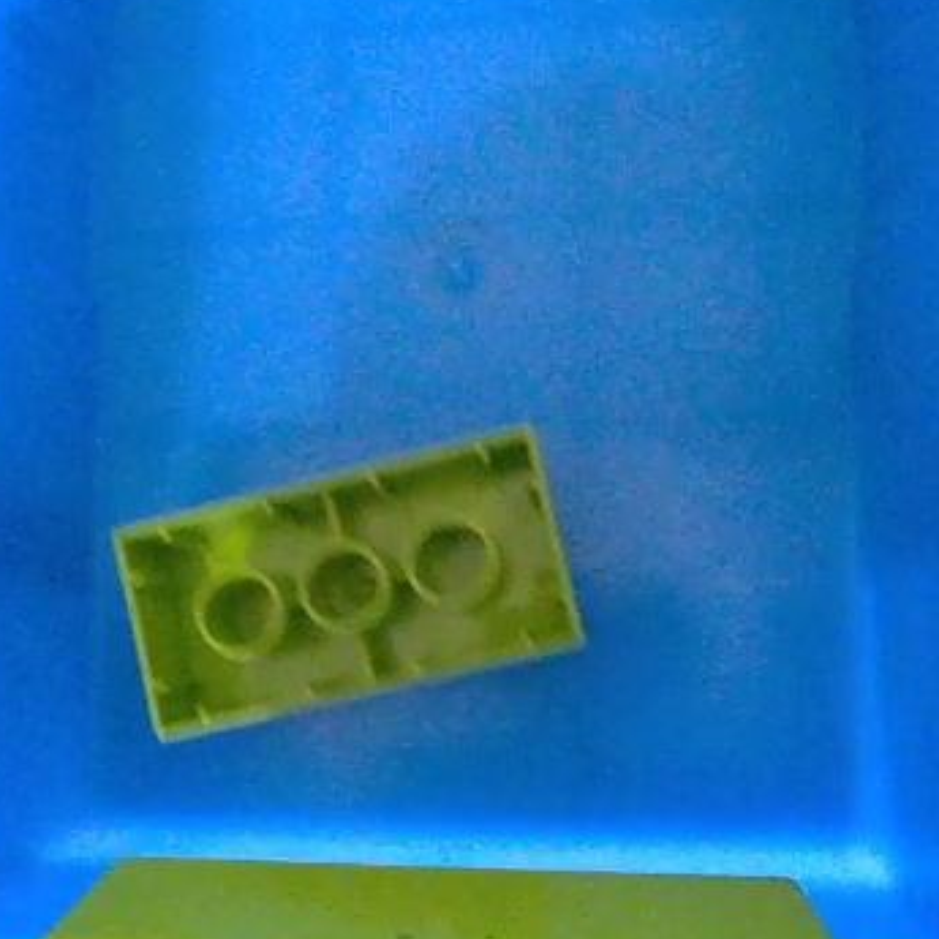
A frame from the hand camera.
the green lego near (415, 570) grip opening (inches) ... 1.2
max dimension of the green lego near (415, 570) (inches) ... 2.5
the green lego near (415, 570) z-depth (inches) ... 6.1
